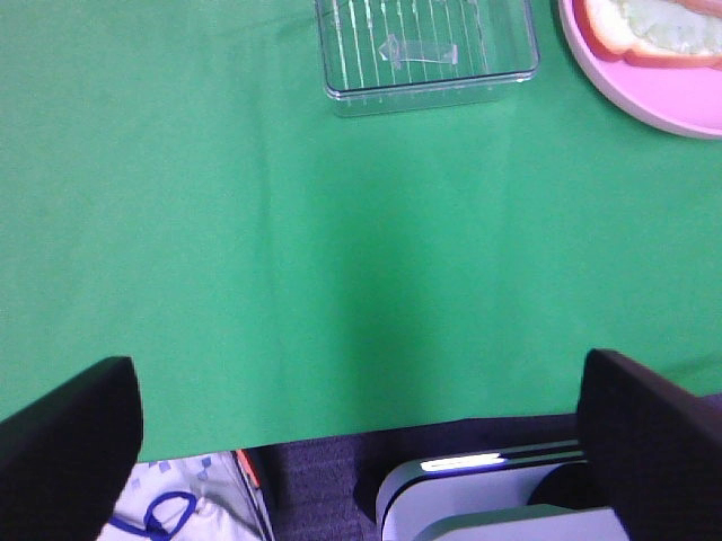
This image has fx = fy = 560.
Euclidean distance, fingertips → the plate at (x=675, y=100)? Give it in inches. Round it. 15
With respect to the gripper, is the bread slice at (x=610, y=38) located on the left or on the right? right
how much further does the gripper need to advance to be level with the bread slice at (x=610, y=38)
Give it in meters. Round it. 0.30
